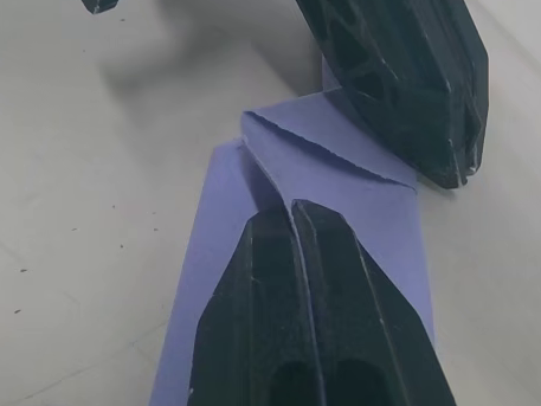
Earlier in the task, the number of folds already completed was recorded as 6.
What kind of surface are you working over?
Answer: It is a plain, pale surface with a few small dark specks on it.
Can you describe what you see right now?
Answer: Dark gripper fingers are at a folded purple sheet of paper lying on a pale surface, with one finger lined up along a raised edge of the sheet.
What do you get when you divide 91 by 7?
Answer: 13
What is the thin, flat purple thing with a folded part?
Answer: A folded piece of paper
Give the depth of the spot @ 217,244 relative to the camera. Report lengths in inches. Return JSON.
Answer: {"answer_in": 4}
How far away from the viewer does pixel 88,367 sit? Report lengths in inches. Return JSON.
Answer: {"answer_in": 4}
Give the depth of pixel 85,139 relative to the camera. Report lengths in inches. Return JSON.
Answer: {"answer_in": 4}
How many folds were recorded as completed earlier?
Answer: 6 folds were recorded as completed.
